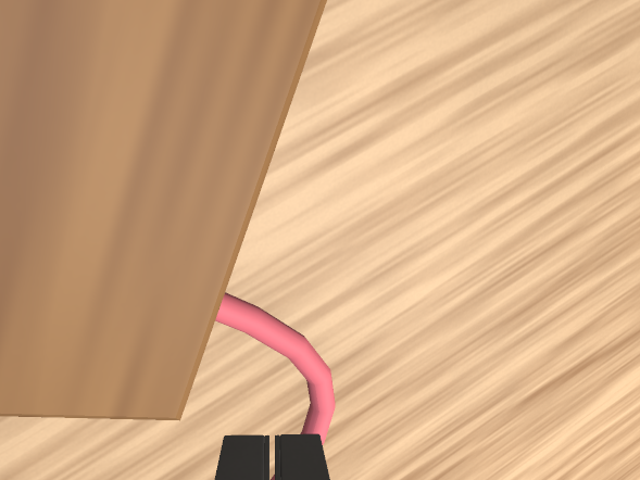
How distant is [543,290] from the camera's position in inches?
7.46

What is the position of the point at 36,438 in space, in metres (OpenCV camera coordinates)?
(-0.062, 0.043, 0.131)

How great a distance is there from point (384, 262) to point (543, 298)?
6.4 cm

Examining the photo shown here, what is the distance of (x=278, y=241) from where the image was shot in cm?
13.9

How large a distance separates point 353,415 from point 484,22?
10.8 centimetres

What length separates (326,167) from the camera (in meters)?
0.137

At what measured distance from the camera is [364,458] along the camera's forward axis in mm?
183

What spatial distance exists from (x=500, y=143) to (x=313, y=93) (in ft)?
0.184

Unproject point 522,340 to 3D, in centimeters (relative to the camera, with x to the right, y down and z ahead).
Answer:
(6.3, 3.1, 19.5)

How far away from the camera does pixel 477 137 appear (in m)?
0.153

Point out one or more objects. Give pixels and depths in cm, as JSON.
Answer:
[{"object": "block", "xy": [47, 182], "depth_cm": 5.1}]

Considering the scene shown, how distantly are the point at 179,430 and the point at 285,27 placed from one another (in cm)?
11.7

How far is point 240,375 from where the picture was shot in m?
0.149

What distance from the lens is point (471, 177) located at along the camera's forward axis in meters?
0.158

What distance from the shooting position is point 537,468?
23.0 cm
